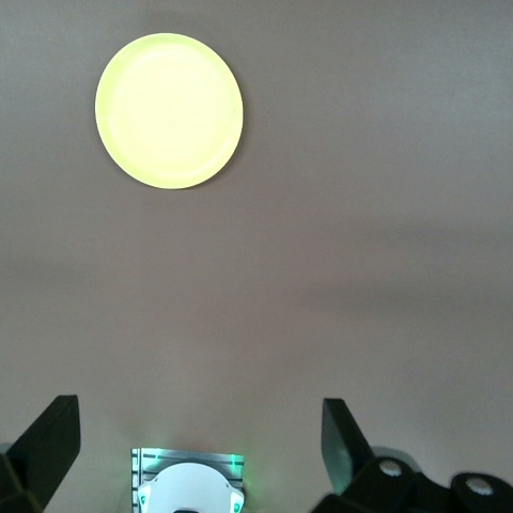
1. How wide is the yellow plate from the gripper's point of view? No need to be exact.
185 millimeters.
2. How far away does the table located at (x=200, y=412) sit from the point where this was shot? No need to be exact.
680 millimeters.
